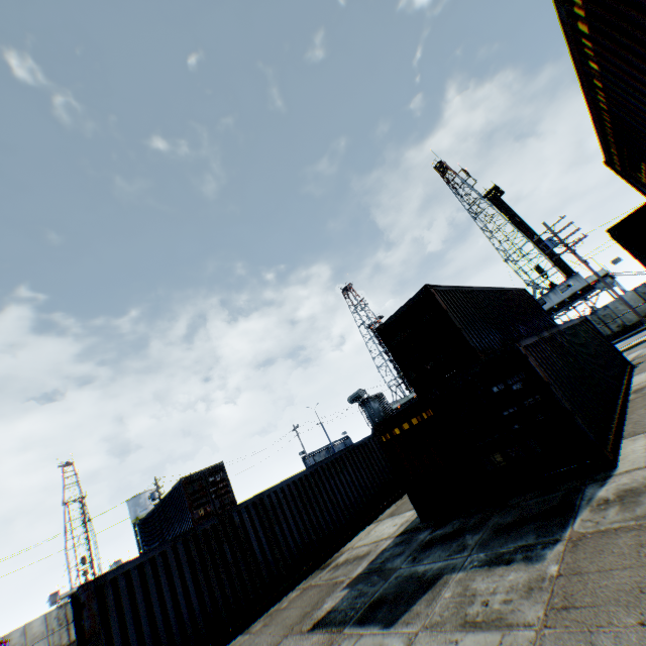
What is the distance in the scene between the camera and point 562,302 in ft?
131

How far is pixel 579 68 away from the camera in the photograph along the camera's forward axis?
5.08 m

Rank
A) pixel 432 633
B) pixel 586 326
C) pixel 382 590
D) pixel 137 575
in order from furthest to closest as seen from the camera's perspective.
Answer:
pixel 586 326 → pixel 137 575 → pixel 382 590 → pixel 432 633

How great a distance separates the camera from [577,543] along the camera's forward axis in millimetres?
4746

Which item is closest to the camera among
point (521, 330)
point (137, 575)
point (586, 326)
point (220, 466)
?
point (137, 575)

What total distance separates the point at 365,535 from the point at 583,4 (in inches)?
550

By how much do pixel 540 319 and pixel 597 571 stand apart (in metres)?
15.4

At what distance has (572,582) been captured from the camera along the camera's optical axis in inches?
160

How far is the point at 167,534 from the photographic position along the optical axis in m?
20.9

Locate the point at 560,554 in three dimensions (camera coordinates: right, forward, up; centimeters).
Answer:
(347, 471, -338)

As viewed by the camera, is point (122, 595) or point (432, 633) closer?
point (432, 633)

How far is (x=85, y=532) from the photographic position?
78000 mm

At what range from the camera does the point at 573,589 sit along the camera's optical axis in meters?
3.93

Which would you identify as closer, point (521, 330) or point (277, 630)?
point (277, 630)

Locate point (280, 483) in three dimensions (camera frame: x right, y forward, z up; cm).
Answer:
(-160, 1203, -600)

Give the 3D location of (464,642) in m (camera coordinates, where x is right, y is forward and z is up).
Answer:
(1.79, 4.07, -4.03)

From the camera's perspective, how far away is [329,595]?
8070mm

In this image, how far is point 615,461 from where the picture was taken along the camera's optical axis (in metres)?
6.52

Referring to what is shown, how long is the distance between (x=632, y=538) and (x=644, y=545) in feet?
0.82

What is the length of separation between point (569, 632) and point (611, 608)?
20.1 inches

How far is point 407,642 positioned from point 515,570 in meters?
1.93

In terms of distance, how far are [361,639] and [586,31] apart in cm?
942

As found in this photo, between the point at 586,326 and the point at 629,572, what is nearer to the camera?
the point at 629,572
